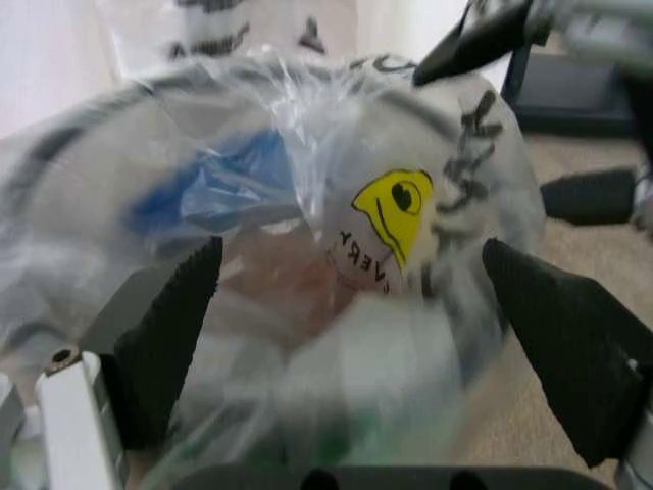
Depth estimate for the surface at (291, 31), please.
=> 0.415 meters
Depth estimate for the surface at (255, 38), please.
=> 0.400 meters
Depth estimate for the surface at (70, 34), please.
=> 0.329 meters
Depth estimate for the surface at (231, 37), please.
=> 0.362 meters
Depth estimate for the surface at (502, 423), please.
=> 0.378 meters
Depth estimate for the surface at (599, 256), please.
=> 0.583 meters
